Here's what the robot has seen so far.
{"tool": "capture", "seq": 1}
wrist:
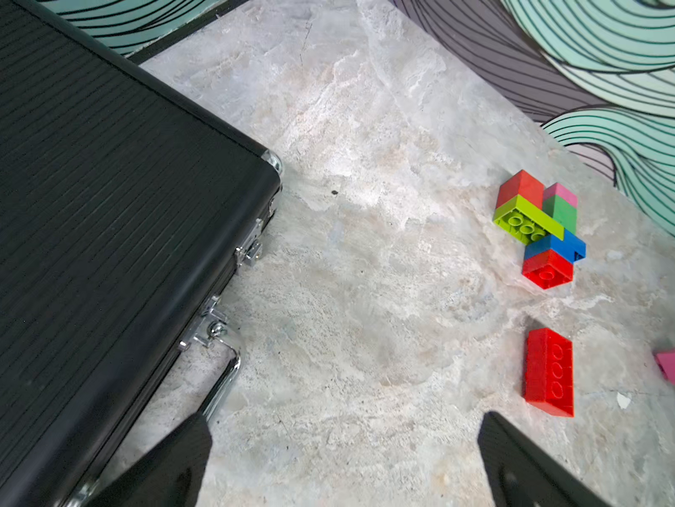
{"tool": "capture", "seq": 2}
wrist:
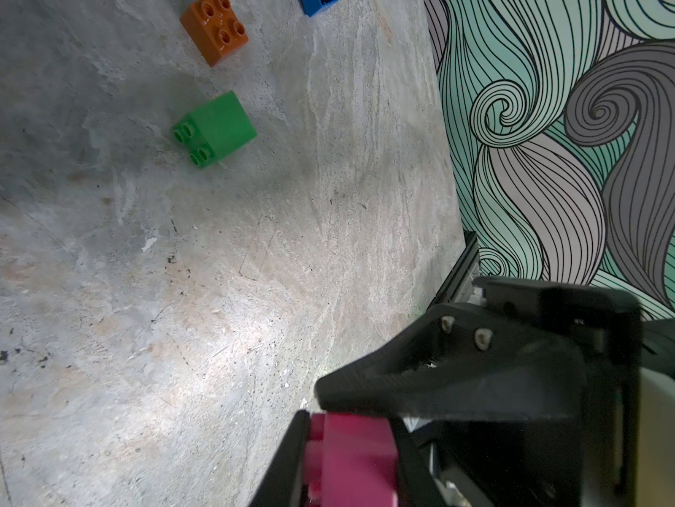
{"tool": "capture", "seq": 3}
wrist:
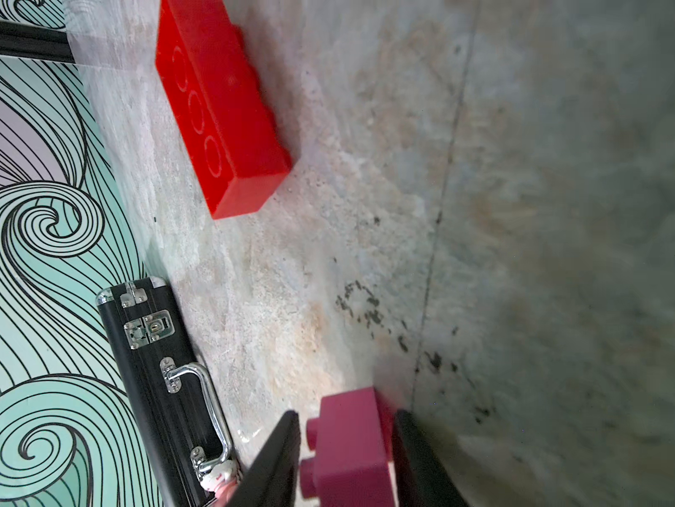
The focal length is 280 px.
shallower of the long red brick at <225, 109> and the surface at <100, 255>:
The long red brick at <225, 109>.
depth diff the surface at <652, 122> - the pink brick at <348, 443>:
-0.037 metres.
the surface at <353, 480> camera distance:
0.069 metres.
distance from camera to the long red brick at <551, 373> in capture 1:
0.246 metres.
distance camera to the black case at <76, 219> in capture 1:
0.136 metres.
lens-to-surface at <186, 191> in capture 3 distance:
0.207 metres.
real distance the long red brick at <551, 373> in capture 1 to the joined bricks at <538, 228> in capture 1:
0.143 metres.
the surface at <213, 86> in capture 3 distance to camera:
0.091 metres.
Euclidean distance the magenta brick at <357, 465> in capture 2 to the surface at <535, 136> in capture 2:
0.632 metres.
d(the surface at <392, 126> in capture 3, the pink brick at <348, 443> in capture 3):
0.078 metres.
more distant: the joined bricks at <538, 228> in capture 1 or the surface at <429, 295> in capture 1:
The joined bricks at <538, 228> in capture 1.
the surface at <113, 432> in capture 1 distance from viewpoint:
0.125 metres.
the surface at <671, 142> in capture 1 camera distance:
0.401 metres.
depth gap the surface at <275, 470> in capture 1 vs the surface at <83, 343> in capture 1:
0.054 metres.
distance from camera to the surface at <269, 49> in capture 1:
0.307 metres.
